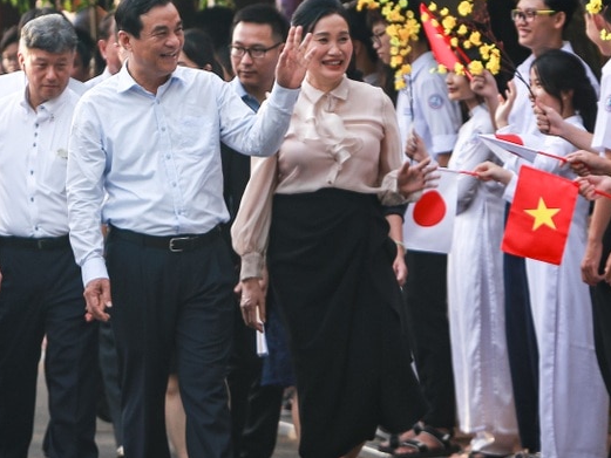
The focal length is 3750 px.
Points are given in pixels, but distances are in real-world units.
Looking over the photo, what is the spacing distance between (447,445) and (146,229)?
5755 millimetres

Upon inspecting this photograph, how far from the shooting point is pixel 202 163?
48.5ft

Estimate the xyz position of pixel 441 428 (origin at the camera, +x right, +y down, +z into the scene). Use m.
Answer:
(0.73, 1.08, 20.25)

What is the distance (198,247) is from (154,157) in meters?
0.40

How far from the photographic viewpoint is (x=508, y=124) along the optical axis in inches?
719

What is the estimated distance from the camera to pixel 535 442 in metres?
18.7

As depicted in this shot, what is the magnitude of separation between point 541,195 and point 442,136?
147 inches

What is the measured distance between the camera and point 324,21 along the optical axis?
50.5 feet

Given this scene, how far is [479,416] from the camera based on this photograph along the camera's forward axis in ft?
62.2

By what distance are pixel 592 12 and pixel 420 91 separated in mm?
5420

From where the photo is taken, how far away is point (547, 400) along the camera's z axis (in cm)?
1740

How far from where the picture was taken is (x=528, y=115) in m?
18.1

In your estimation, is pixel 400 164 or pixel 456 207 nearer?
pixel 400 164

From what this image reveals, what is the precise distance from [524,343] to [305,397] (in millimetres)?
2984

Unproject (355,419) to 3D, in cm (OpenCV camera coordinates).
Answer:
(21, 79, 1556)

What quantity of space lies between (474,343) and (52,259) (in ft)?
8.11

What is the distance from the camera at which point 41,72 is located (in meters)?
17.7

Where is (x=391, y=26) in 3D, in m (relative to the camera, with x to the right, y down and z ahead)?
(0.40, -0.95, 17.52)

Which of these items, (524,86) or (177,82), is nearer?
(177,82)

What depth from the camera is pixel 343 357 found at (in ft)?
51.2
